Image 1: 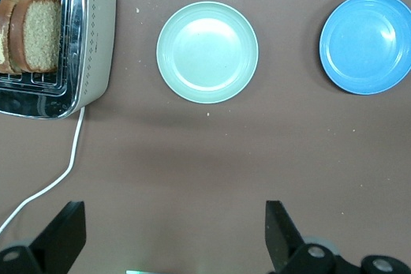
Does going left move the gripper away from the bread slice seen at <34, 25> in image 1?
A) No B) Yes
A
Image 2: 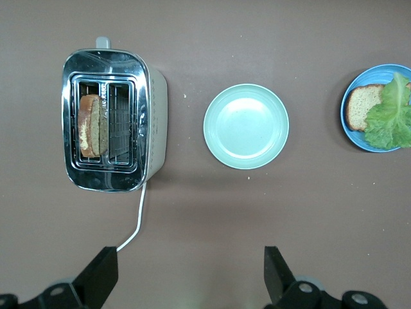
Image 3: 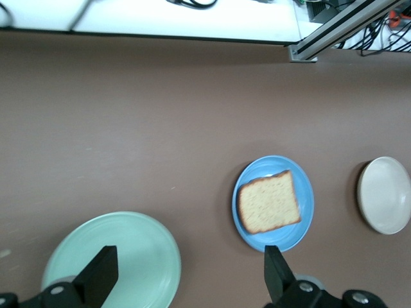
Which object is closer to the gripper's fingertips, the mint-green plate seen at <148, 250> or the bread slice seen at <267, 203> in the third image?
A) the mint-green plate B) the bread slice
A
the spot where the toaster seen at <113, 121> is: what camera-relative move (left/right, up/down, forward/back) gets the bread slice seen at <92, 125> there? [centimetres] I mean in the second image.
1.5 cm right, 1.4 cm up, 5.0 cm forward
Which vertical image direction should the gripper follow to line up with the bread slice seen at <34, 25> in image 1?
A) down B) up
B
